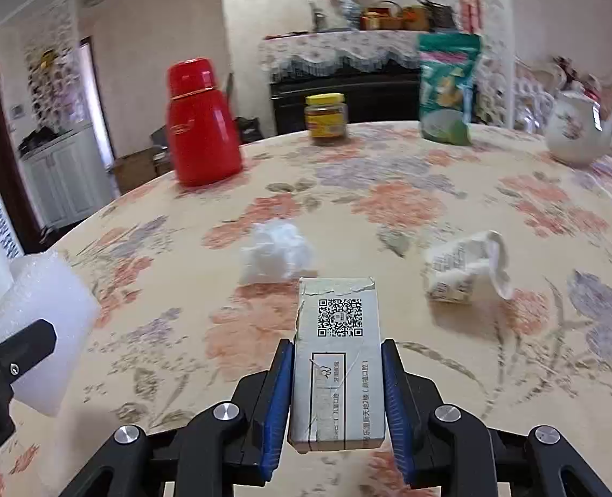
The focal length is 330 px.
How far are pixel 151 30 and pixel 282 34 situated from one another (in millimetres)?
2067

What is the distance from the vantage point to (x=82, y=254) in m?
0.426

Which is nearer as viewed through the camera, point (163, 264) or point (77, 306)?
point (77, 306)

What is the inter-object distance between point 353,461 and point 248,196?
0.412 meters

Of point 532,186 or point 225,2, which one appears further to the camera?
point 225,2

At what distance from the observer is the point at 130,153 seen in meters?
3.718

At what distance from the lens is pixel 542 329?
0.192m

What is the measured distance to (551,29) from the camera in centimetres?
221.1

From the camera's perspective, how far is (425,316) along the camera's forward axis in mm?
230

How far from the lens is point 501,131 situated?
70.9 centimetres

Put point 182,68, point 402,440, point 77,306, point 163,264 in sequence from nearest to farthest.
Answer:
point 402,440
point 77,306
point 163,264
point 182,68

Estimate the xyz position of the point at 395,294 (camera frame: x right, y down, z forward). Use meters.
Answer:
(0.071, 0.037, 0.257)

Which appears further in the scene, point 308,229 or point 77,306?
point 308,229

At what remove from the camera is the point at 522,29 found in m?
2.258

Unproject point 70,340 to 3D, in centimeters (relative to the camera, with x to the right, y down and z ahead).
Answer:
(-13.2, 4.7, 14.5)

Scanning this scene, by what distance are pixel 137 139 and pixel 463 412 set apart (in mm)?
4425

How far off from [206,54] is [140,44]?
2.860 ft

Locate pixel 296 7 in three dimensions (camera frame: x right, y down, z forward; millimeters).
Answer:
(-128, -1914, 2124)

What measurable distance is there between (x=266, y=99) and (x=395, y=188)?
2.332 metres

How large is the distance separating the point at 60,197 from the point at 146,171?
122.6 centimetres

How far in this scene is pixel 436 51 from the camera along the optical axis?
0.574 meters

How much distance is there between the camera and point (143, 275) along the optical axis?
0.341 metres

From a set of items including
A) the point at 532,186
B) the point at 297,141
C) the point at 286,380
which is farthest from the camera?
the point at 297,141
